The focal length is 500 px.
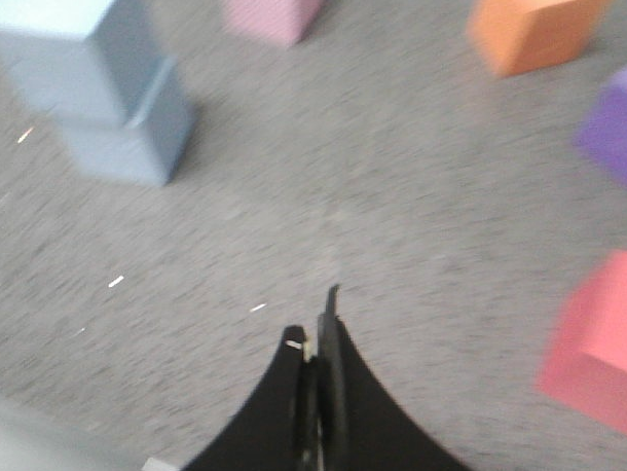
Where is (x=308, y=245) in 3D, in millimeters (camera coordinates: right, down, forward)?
(-3, 6, 321)

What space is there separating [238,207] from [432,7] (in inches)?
10.10

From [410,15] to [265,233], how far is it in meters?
0.245

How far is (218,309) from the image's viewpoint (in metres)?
0.299

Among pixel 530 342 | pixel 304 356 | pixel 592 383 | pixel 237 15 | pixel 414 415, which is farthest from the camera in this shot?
pixel 237 15

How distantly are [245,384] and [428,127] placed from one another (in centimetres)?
22.2

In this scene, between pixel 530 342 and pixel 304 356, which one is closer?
pixel 304 356

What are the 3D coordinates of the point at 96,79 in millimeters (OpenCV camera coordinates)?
(-116, -83, 270)

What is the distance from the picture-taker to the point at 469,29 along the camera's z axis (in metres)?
0.424

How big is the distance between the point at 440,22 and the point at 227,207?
0.249 meters

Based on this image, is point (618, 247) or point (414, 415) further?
point (618, 247)

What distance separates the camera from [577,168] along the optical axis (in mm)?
351

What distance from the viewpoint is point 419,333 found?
0.290 m

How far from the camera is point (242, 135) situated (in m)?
0.370

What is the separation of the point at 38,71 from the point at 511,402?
30.6 cm

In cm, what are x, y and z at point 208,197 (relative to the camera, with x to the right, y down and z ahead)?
(-7.1, -2.5, 34.0)

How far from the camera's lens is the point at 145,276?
310 mm

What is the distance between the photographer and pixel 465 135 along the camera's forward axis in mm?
367

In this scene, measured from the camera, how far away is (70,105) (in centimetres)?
28.9

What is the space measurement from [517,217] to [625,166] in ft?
0.255

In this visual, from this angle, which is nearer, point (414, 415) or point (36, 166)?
point (414, 415)

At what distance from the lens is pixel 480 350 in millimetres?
285

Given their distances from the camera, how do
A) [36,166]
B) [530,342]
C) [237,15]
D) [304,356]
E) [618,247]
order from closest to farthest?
1. [304,356]
2. [530,342]
3. [618,247]
4. [36,166]
5. [237,15]
